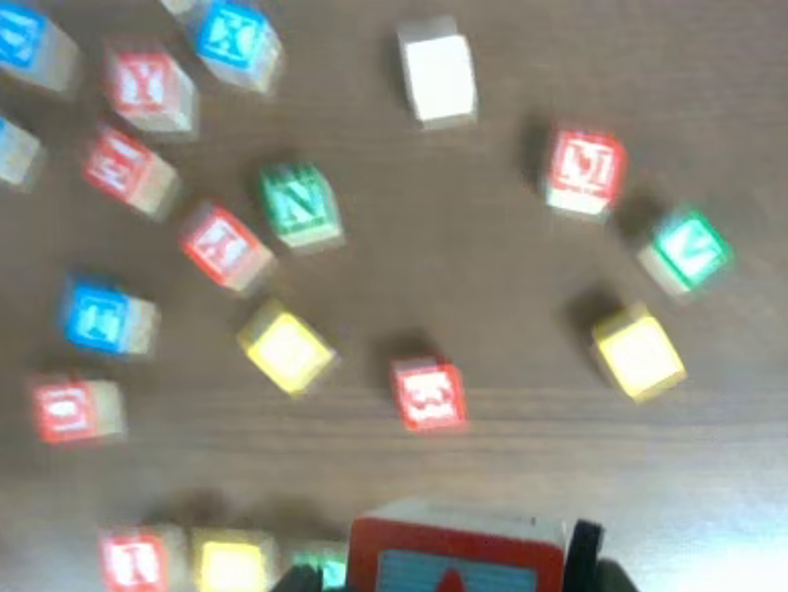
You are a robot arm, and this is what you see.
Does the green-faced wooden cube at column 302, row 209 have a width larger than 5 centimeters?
Nope

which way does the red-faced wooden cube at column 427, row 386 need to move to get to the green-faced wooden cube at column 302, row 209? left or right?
left

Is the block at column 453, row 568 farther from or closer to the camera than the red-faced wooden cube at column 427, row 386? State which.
closer

